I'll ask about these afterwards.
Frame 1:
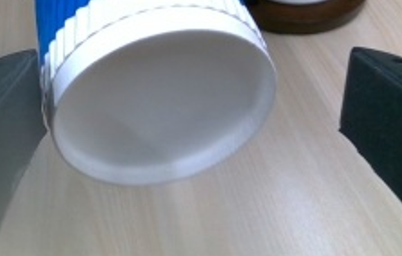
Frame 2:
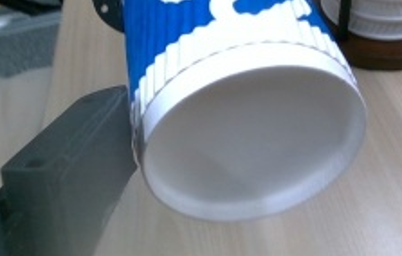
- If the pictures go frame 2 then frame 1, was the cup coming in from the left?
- No
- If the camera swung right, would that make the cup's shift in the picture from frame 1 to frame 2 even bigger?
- No
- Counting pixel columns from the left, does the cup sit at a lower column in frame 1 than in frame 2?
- Yes
